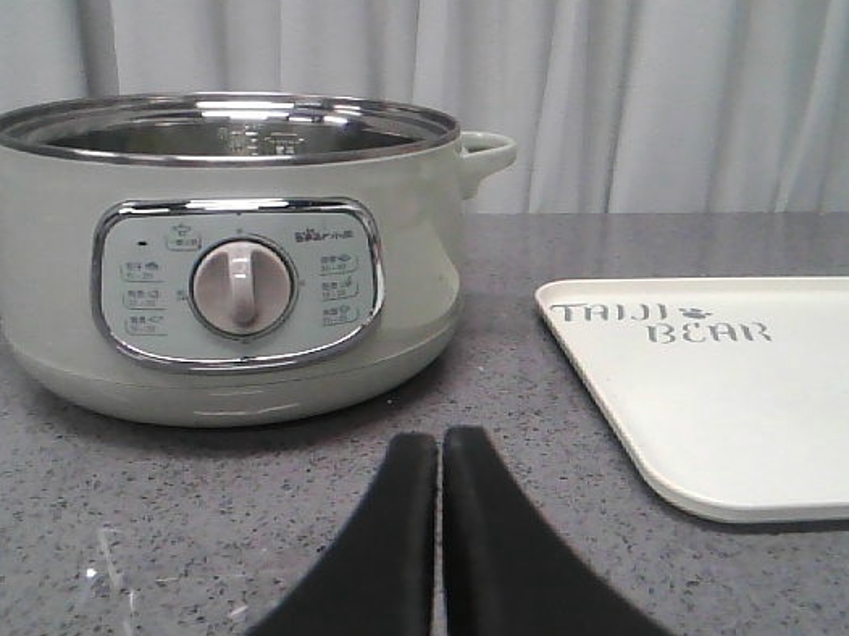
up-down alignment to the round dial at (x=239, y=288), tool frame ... 4.7 cm down
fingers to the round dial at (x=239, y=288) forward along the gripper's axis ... 19.5 cm
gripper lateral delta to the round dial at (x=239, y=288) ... 7.4 cm to the left
